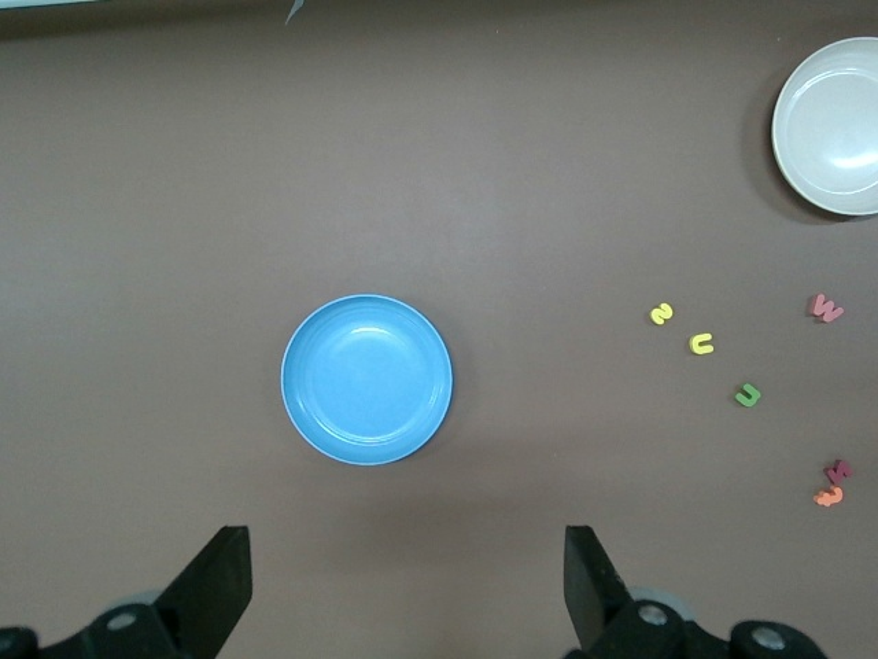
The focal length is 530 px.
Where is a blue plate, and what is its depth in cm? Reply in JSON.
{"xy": [366, 364], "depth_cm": 62.9}
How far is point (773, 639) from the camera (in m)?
0.094
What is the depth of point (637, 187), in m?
0.622
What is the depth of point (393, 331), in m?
0.627
